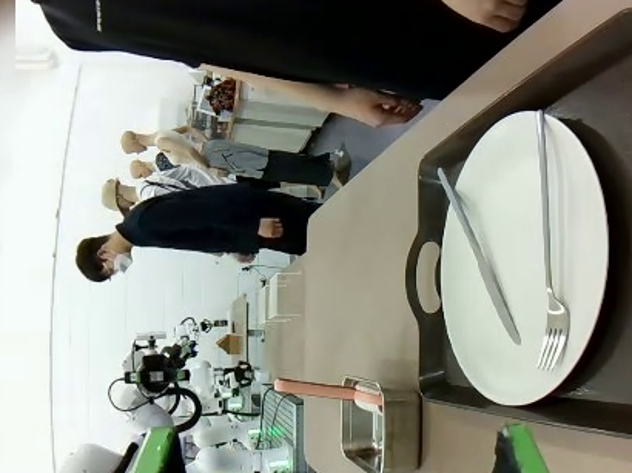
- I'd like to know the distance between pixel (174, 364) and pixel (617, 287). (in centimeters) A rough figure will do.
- 111 cm
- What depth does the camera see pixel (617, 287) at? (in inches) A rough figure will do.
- 14 in
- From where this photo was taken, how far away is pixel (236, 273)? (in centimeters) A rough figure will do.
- 468 cm
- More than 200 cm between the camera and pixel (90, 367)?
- Yes
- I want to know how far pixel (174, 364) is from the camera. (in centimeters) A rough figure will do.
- 129 cm
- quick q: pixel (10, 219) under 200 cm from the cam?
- No
